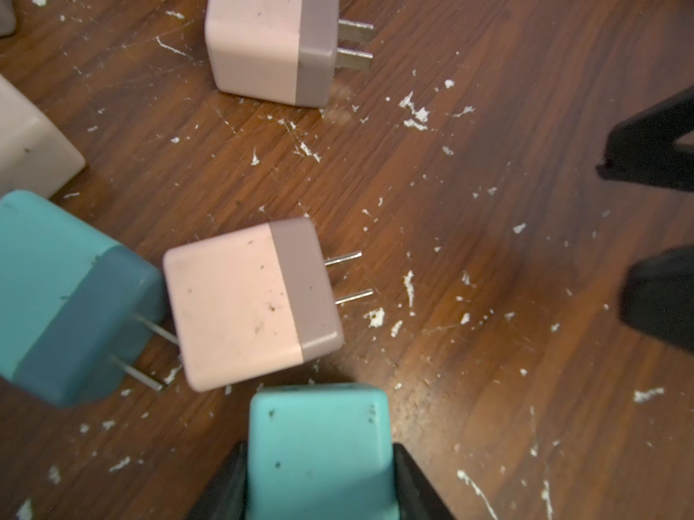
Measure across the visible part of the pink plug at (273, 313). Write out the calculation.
True size ≈ 3.9 cm
Endpoints: (250, 228), (288, 367)
Size in the image = √((288 − 250)² + (367 − 228)²) = 144 px
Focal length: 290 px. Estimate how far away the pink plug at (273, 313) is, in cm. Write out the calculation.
Depth = focal length × true size ÷ size in the image = 290 × 3.9 ÷ 144 = 7.9 cm
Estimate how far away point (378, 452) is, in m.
0.07
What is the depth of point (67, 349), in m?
0.07
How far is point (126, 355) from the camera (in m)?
0.09
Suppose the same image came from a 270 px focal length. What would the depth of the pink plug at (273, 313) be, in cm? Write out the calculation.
Depth = focal length × true size ÷ size in the image = 270 × 3.9 ÷ 144 = 7.3 cm
